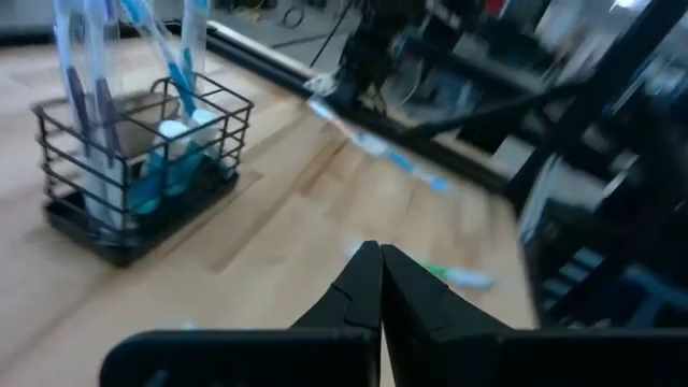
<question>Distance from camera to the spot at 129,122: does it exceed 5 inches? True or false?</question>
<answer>True</answer>
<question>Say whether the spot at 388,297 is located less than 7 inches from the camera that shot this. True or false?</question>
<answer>True</answer>
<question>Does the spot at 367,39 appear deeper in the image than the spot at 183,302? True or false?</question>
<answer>True</answer>
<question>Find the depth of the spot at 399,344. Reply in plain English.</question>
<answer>Depth: 3.2 inches.</answer>
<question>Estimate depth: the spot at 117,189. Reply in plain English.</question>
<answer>Approximately 10.6 inches.</answer>
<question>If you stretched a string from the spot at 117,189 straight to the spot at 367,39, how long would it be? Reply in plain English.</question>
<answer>Looks like 18.0 inches.</answer>
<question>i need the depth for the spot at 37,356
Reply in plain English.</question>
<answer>It's roughly 8.8 inches from the lens.</answer>
